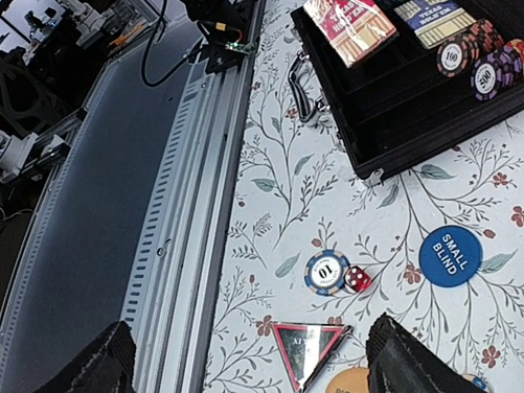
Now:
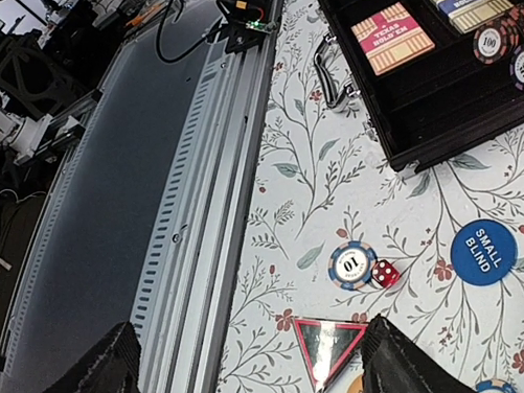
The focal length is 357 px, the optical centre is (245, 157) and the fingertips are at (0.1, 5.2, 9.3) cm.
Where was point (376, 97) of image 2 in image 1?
[343, 111]
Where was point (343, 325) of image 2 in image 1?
[320, 328]
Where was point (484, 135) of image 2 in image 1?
[447, 143]
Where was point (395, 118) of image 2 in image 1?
[362, 130]
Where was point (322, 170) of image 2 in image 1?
[298, 184]
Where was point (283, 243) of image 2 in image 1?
[262, 253]
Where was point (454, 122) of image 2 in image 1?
[419, 133]
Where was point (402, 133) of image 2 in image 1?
[367, 143]
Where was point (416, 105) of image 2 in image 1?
[382, 117]
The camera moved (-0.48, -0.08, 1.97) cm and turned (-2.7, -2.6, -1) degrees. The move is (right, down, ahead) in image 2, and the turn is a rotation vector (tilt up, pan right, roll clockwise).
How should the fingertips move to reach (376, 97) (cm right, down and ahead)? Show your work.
In image 1: (343, 111)
Lens distortion: too large to triangulate
Depth: about 29.2 cm
Right of the camera: about 11.2 cm
Down from the camera: about -5.2 cm
From the fingertips = (right, down, depth) - fingertips = (11.2, -5.2, 29.2) - (0.1, 5.2, 9.3) = (11.1, -10.4, 19.9) cm
If I closed now, would that point be between the fingertips? no
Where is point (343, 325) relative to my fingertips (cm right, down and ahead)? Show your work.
In image 1: (320, 328)
Lens distortion: noticeable, but triangulation still works here
Without the rotation = (320, 328) rotated by (2.7, 2.6, 1) degrees = (332, 311)
Disparity in y = 311 - 325 = -14 px
Pixels from centre = 311 - 157 = 154 px
Depth = (focal length * move down - pixels from centre * move ahead) / disparity = (357 * (-0.08) - 154 * 1.97) / (-14) = (-28.56 - 303.38) / (-14) = -331.94 / (-14) = 23.7 cm
Right of the camera: about 7.2 cm
Down from the camera: about 12.4 cm
From the fingertips = (right, down, depth) - fingertips = (7.2, 12.4, 23.7) - (0.1, 5.2, 9.3) = (7.1, 7.2, 14.4) cm
If I closed now, would that point be between the fingertips? no
